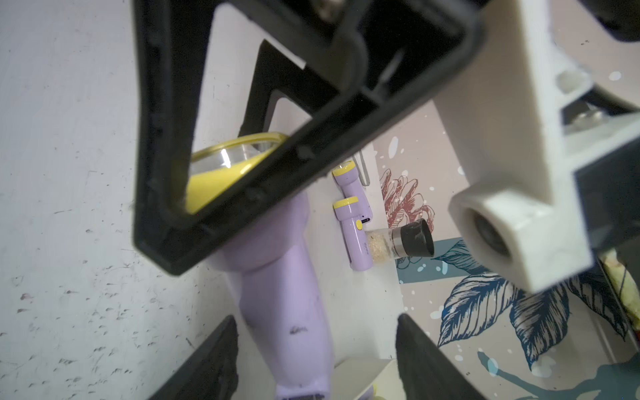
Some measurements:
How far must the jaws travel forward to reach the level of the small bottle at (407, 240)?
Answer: 24.5 cm along the approach axis.
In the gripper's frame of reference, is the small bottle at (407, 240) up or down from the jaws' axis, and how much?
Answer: Shift 14.0 cm down.
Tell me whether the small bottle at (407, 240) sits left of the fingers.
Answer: No.
